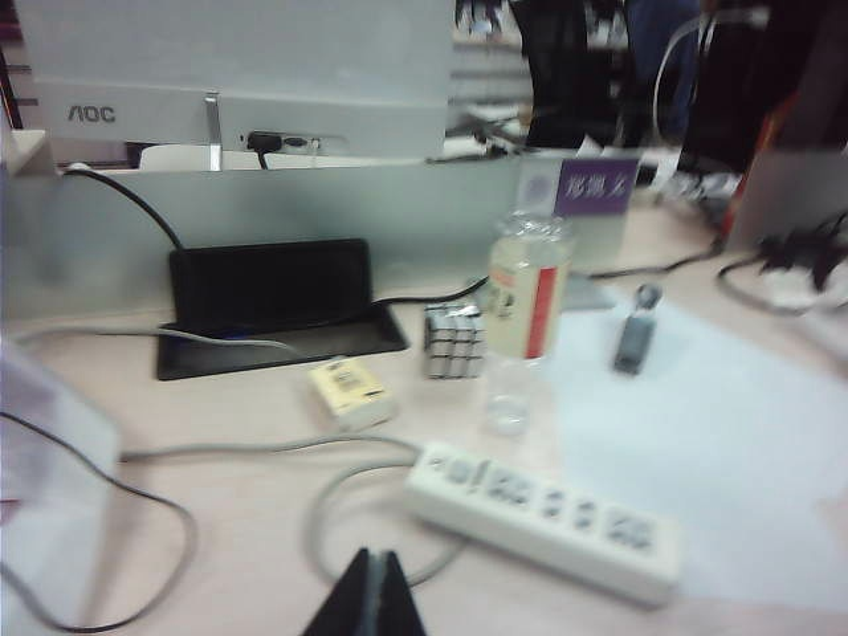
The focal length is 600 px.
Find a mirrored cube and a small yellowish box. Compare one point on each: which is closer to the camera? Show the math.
Mirrored cube: at (453, 339), depth ≈ 60.8 cm
Small yellowish box: at (347, 392), depth ≈ 54.9 cm
Compare the depths: 54.9 < 60.8
Answer: small yellowish box
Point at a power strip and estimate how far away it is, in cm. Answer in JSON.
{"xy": [543, 512], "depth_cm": 42.8}
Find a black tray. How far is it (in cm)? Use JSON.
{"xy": [272, 312], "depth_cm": 70.1}
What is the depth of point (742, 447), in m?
0.57
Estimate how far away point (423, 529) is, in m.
0.46
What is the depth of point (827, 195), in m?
1.00
